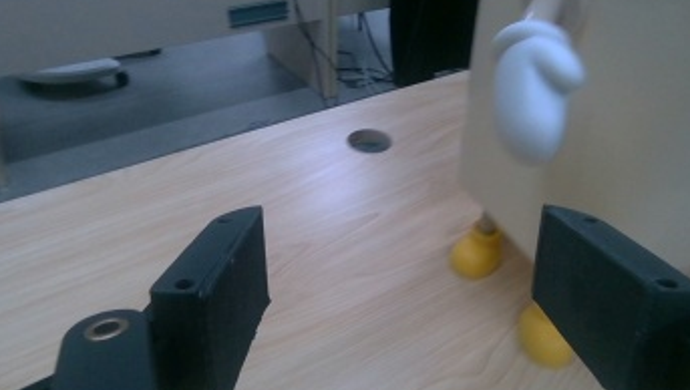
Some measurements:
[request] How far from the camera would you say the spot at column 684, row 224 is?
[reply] 0.205 m.
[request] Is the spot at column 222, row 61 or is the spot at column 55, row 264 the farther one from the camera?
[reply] The spot at column 222, row 61.
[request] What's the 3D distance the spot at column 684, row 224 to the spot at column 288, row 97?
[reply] 1.671 m.
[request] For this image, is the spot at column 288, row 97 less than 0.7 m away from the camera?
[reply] No.
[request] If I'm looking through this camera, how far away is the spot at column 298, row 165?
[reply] 0.445 m.
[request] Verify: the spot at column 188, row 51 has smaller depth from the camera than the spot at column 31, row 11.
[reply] No.
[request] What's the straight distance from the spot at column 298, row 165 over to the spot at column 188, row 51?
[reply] 1.886 m.
